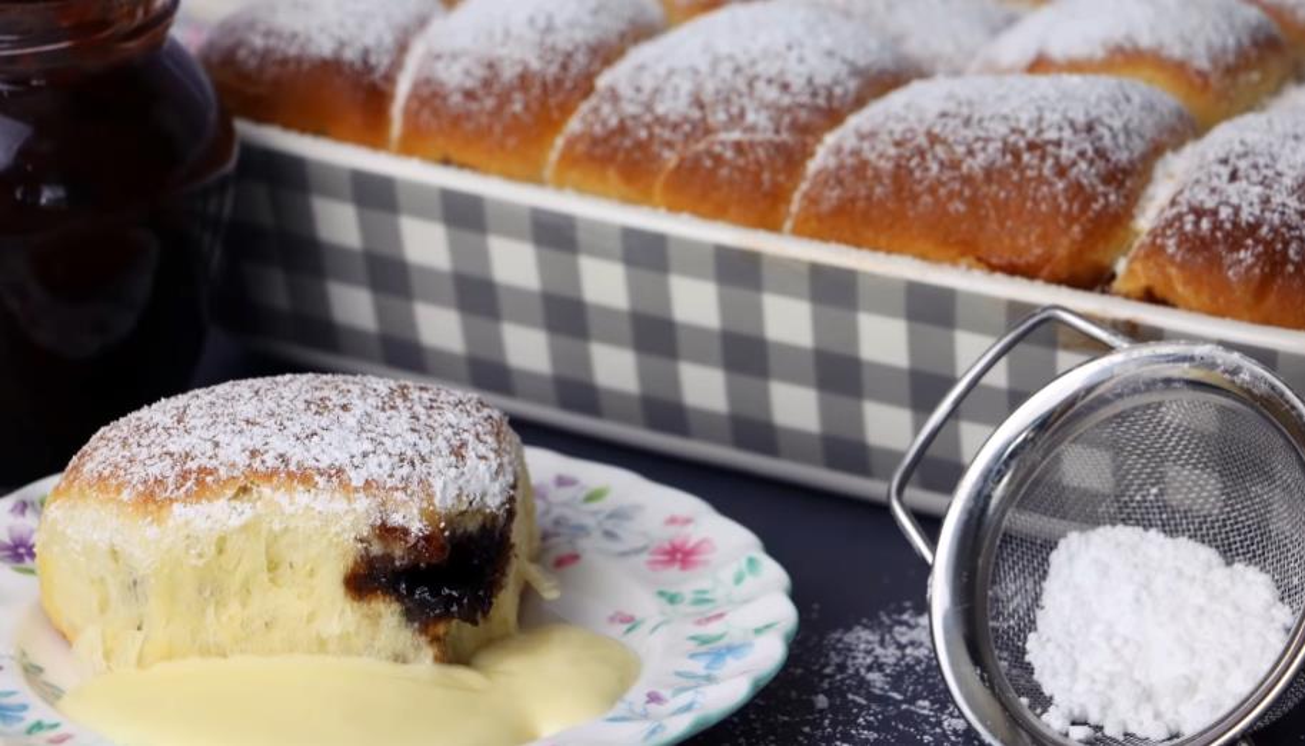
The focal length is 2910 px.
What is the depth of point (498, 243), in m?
0.569
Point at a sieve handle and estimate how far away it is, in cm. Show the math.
Location: (959, 395)
Opposite edges: (891, 509), (1065, 309)
Span in the image = sqrt((1065 - 891)**2 + (509 - 309)**2) = 265 px
Real span ~ 4.4 cm
Depth = focal length * real span / span in the image = 2910 * 4.4 / 265 = 48.3 cm
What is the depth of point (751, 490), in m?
0.563
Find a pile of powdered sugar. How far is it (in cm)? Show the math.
Location: (1149, 632)
Opposite edges: (1029, 640), (1289, 626)
Span in the image = sqrt((1289 - 1029)**2 + (640 - 626)**2) = 260 px
Real span ~ 4.1 cm
Depth = focal length * real span / span in the image = 2910 * 4.1 / 260 = 45.9 cm
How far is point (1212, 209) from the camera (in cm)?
51.7
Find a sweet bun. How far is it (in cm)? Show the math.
Location: (290, 526)
Opposite edges: (37, 548), (531, 505)
Span in the image = sqrt((531 - 37)**2 + (548 - 505)**2) = 496 px
Real span ~ 8.0 cm
Depth = focal length * real span / span in the image = 2910 * 8.0 / 496 = 46.9 cm
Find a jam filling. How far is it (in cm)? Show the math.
Location: (436, 572)
Opposite edges: (345, 582), (508, 562)
Span in the image = sqrt((508 - 345)**2 + (582 - 562)**2) = 164 px
Real span ~ 2.6 cm
Depth = focal length * real span / span in the image = 2910 * 2.6 / 164 = 46.1 cm
